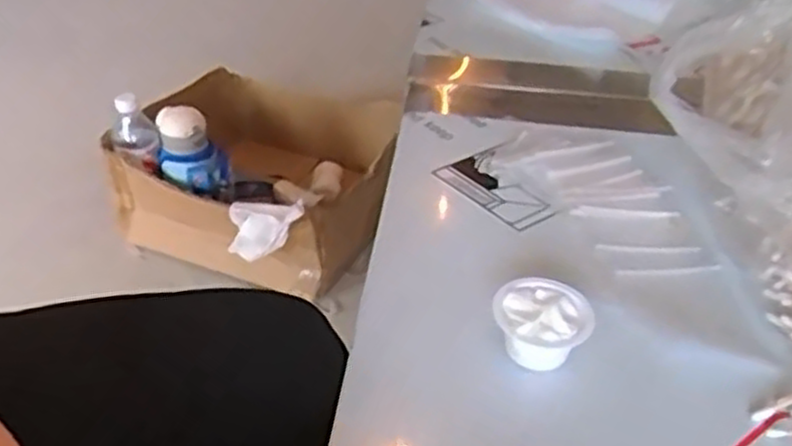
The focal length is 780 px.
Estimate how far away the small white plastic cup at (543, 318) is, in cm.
43.4
